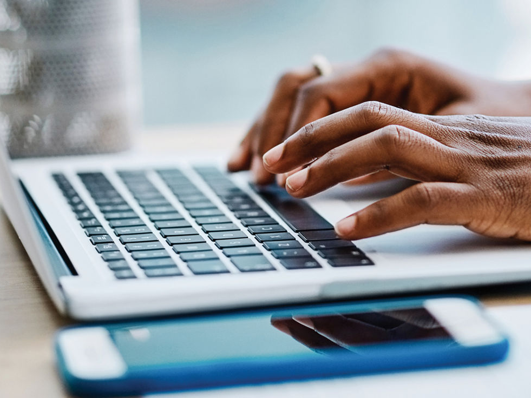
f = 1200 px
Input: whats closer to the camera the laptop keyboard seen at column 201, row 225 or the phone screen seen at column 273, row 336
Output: the phone screen
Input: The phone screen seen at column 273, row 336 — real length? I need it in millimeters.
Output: roughly 99 millimeters
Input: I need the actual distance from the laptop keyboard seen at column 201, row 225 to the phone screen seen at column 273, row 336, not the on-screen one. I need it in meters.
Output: roughly 0.105 meters
